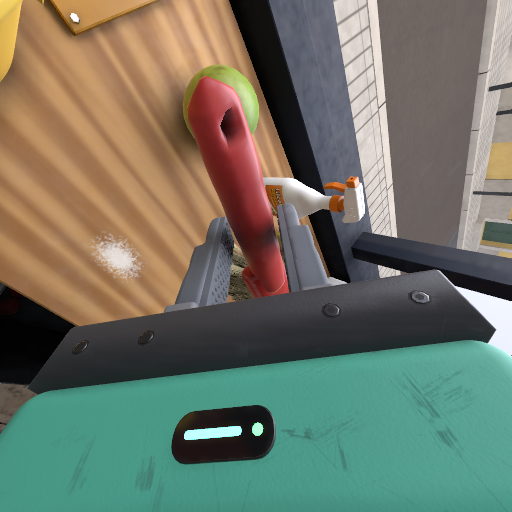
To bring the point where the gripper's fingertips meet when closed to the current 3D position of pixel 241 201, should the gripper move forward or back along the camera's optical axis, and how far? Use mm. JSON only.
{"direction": "back", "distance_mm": 44}

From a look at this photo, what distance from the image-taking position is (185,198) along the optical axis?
0.496 m

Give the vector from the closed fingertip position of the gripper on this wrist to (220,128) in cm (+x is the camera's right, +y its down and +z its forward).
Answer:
(-1.1, -2.5, -6.8)

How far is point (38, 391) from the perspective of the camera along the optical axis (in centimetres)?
6.2

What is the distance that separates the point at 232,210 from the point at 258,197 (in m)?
0.014

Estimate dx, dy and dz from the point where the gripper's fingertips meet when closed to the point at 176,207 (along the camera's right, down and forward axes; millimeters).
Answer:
(-164, -80, 337)

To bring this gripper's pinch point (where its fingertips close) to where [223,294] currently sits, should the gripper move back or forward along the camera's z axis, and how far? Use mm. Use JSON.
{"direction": "back", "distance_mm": 39}

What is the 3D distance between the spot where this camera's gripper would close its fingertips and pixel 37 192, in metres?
0.389

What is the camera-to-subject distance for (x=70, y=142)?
0.361 metres

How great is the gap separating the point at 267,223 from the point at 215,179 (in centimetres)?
3.9

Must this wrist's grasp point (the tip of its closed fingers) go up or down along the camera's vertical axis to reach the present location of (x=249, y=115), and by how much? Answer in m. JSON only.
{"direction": "up", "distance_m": 0.208}

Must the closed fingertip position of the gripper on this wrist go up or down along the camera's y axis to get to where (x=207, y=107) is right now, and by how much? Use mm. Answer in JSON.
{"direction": "up", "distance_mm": 28}

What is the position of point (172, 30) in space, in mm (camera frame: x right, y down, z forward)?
(-144, -390, 408)

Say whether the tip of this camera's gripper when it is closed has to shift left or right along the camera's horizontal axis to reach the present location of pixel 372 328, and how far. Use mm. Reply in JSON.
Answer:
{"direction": "right", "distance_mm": 27}

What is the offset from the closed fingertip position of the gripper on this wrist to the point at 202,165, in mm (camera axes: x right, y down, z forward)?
(-113, -172, 350)

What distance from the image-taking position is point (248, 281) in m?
0.176

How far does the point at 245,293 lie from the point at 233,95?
18.4 centimetres

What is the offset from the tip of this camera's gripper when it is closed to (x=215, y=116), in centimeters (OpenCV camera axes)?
(-1.2, -2.7, -7.2)

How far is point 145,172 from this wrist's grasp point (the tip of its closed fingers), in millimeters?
375

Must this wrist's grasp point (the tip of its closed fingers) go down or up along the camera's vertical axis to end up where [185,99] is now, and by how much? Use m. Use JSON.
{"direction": "up", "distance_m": 0.239}
